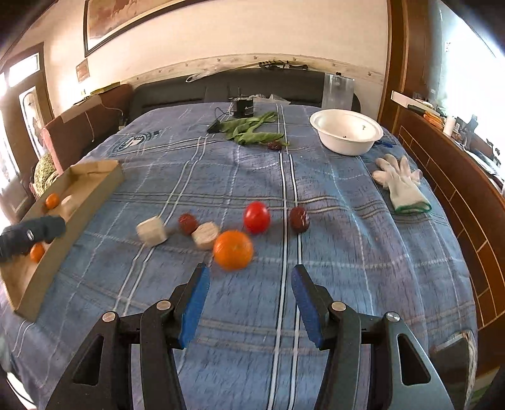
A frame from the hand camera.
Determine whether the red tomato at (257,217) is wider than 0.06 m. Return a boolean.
false
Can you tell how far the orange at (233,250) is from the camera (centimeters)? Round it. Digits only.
16
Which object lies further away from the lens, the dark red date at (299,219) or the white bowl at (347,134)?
white bowl
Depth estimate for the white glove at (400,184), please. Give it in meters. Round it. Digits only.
0.23
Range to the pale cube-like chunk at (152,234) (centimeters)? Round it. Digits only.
18
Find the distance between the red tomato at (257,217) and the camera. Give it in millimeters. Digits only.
189
